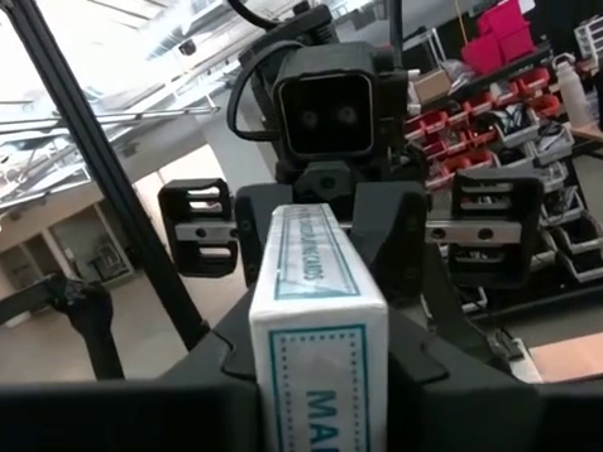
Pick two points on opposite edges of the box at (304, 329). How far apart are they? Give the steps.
Physical size ≈ 1.9 cm
Edge pixels: (252, 329), (387, 329)
Size in pixels = 387 - 252 = 135 px
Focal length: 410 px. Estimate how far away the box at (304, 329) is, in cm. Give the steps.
Depth = focal length · physical size / size in pixels = 410 · 1.9 / 135 = 5.8 cm
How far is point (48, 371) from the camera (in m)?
3.748
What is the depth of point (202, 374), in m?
0.060
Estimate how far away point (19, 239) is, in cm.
431.7
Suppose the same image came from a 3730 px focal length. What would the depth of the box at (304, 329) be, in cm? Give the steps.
Depth = focal length · physical size / size in pixels = 3730 · 1.9 / 135 = 52.5 cm
